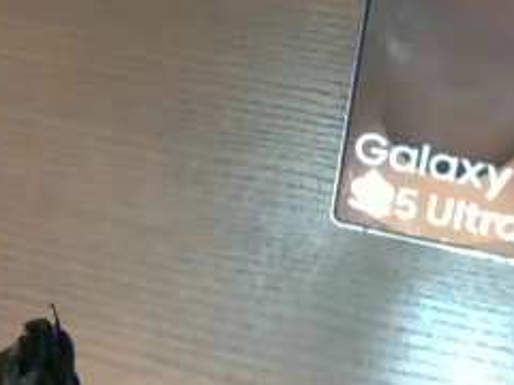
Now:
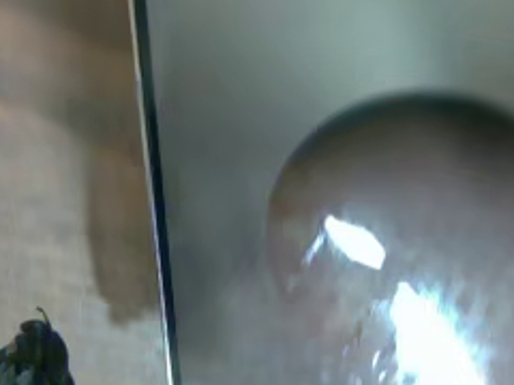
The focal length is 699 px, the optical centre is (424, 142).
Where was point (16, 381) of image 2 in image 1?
on the gripper
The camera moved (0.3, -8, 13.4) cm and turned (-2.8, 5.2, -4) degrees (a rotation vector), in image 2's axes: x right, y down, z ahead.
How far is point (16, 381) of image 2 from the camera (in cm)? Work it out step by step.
Match in image 1: it moves with the camera, so can't triangulate
Depth ~ 8.1 cm
